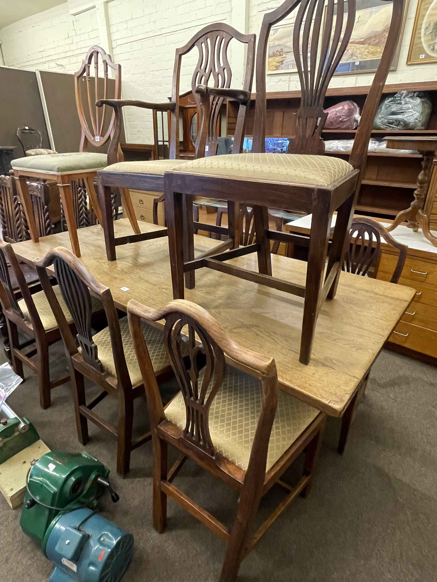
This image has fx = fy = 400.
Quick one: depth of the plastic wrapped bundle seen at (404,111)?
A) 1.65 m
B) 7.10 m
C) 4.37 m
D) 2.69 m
D
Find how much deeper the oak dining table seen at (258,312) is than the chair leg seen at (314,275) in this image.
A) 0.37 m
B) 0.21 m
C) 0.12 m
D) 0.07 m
A
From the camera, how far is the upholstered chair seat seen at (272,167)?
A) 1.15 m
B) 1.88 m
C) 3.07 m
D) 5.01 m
A
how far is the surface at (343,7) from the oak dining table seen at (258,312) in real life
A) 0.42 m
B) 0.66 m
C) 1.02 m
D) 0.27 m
C
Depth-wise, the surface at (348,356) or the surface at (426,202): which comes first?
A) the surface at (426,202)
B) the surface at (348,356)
B
